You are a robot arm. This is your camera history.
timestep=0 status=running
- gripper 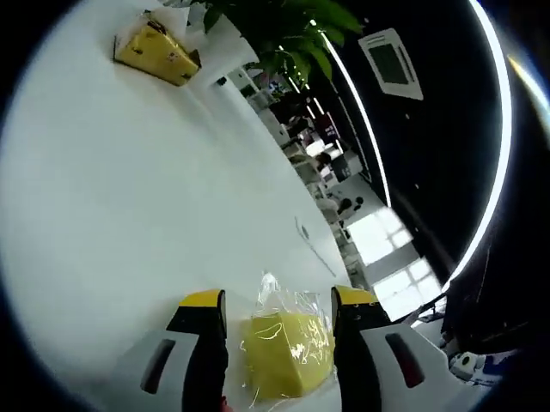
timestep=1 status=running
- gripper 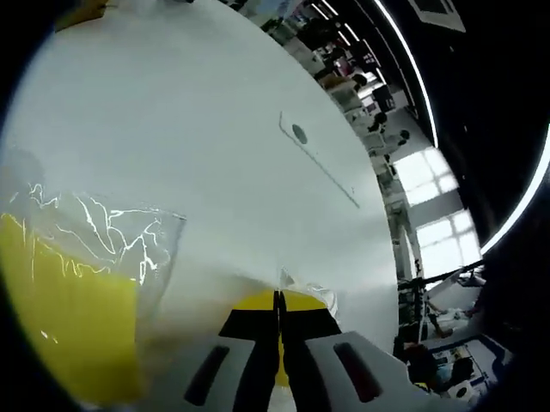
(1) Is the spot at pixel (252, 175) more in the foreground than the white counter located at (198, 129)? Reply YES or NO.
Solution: NO
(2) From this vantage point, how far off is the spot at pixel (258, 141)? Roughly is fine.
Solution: About 0.2 m
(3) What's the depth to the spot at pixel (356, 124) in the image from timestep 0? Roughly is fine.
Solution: About 4.7 m
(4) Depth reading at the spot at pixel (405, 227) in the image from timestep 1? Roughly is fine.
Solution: About 3.9 m
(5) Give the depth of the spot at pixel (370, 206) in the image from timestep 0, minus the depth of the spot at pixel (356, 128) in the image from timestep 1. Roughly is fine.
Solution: 3.3 m
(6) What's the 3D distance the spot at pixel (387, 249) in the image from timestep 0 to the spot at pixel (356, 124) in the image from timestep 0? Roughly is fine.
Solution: About 3.8 m
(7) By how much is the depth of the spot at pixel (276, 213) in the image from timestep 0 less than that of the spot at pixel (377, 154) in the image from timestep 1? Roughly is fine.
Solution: 2.8 m
